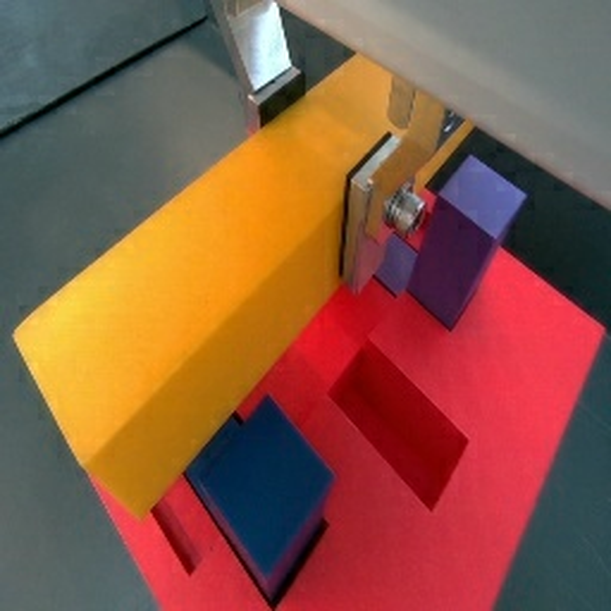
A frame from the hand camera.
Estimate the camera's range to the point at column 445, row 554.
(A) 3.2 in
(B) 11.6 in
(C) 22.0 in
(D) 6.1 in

D

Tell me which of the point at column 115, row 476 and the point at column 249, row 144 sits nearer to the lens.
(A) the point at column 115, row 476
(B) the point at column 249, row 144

A

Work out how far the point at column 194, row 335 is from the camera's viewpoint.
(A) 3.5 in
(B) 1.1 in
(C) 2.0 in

A

